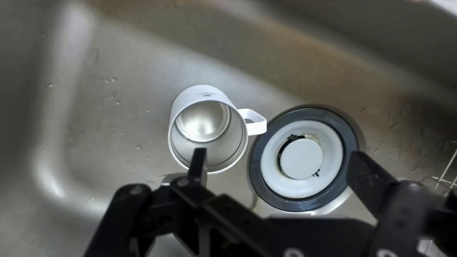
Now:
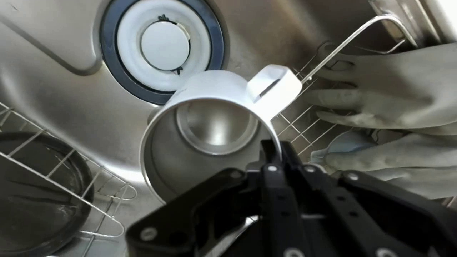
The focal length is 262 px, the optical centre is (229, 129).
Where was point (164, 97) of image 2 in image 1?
[314, 201]
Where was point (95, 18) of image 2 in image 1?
[245, 165]
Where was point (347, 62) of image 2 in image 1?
out of view
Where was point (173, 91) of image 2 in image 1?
[318, 192]
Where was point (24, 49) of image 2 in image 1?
hidden
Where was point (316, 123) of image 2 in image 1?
out of view
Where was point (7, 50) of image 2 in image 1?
hidden
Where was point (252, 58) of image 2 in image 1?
[387, 138]
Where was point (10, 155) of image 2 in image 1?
out of view
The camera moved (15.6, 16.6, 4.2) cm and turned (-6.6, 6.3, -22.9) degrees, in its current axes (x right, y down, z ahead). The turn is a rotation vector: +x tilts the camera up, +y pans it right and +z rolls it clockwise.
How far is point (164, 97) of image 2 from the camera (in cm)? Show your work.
Match in image 1: (314, 201)
Lens distortion: small
Without the rotation = (314, 201) rotated by (6.6, -6.3, 22.9) degrees = (255, 189)
Disparity in y = 189 - 97 = 92 px
Pixels from centre = 189 - 129 = 60 px
Depth = (focal length × move down - pixels from centre × move ahead) / disparity = (262 × 16.6 - 60 × 4.2) / 92 = (4349.2 - 252) / 92 = 4097.2 / 92 = 44.5 cm
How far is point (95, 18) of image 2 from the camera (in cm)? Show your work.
Match in image 1: (245, 165)
Lens distortion: small
Without the rotation = (245, 165) rotated by (6.6, -6.3, 22.9) degrees = (208, 133)
Disparity in y = 133 - 18 = 115 px
Pixels from centre = 133 - 129 = 4 px
Depth = (focal length × move down - pixels from centre × move ahead) / disparity = (262 × 16.6 - 4 × 4.2) / 115 = (4349.2 - 16.8) / 115 = 4332.4 / 115 = 37.7 cm
